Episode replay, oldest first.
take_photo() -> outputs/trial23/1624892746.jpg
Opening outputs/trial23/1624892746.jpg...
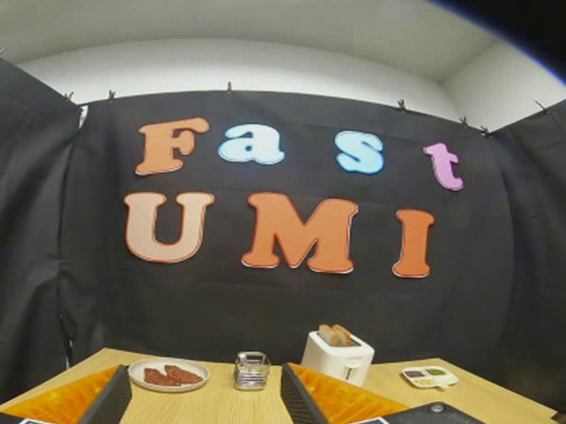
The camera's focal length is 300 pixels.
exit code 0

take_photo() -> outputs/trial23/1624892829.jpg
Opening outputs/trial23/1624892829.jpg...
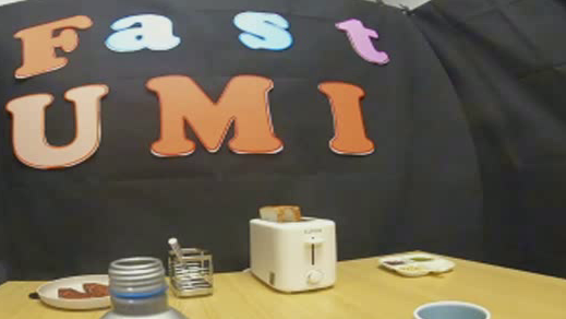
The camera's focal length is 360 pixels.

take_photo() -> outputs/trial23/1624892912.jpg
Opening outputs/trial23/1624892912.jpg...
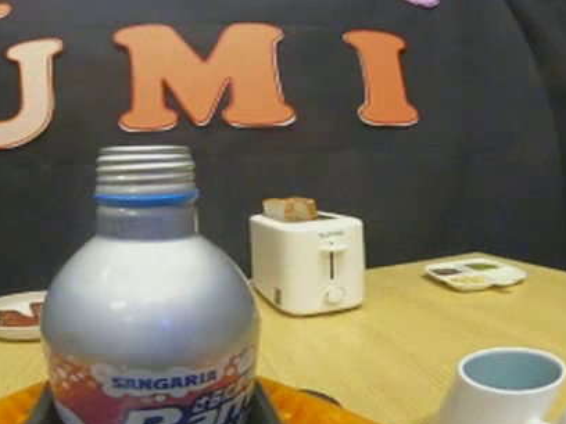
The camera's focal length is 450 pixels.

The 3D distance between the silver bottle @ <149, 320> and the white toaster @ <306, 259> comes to 0.53 m.
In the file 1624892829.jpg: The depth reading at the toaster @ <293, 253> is 0.65 m.
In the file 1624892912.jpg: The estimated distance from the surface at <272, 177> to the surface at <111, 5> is 0.56 m.
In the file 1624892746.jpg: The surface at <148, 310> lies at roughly 0.90 m from the camera.
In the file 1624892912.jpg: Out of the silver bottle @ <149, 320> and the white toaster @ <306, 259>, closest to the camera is the silver bottle.
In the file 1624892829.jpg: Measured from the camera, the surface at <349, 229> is 1.06 m away.
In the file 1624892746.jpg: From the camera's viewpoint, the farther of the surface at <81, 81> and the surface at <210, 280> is the surface at <81, 81>.
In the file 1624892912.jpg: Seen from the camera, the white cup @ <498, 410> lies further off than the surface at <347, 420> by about 0.11 m.
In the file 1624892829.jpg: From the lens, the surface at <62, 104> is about 0.88 m away.
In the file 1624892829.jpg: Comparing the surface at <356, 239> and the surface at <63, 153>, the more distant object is the surface at <356, 239>.
